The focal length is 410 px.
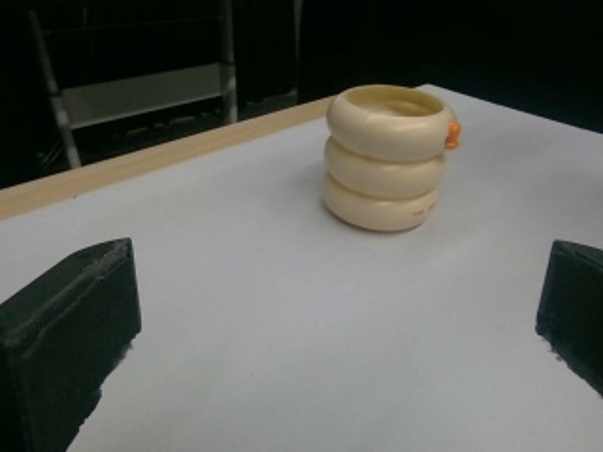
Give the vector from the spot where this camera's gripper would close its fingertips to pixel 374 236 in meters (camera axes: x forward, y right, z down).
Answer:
(0.230, 0.051, 0.001)

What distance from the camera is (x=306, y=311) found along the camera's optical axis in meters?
0.270

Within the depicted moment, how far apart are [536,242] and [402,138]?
0.161 metres

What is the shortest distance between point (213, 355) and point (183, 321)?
0.110 feet

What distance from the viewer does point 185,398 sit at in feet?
0.703

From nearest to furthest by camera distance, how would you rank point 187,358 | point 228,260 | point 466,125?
point 187,358 < point 228,260 < point 466,125

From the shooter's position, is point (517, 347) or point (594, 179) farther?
point (594, 179)

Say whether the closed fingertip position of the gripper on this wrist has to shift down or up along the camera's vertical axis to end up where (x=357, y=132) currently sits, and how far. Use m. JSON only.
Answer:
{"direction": "up", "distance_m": 0.076}

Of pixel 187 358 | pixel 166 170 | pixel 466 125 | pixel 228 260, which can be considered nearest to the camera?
pixel 187 358

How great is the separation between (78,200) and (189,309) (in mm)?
178

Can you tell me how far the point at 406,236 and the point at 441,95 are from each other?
1.376ft

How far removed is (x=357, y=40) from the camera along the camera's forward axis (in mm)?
1493

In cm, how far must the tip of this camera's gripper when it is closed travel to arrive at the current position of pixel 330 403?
13.5

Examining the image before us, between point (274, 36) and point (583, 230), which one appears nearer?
point (583, 230)

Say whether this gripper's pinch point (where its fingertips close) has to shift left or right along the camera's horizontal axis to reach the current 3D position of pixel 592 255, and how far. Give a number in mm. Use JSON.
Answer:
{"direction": "right", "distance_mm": 47}

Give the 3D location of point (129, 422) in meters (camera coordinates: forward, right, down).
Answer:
(0.201, -0.085, 0.098)

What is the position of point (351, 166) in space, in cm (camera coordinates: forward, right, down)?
(31.9, 3.9, -4.6)

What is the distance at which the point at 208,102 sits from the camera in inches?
87.13

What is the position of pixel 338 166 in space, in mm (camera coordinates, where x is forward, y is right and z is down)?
(329, 29, -48)

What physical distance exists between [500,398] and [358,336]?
85 millimetres

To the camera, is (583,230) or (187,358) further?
(583,230)

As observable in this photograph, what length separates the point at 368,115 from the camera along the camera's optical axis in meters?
0.298

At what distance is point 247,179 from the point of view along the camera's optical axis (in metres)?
0.411

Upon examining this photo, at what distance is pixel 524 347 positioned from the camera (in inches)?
10.02

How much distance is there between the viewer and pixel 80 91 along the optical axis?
1.476 metres

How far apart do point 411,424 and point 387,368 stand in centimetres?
3.5

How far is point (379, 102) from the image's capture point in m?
0.360
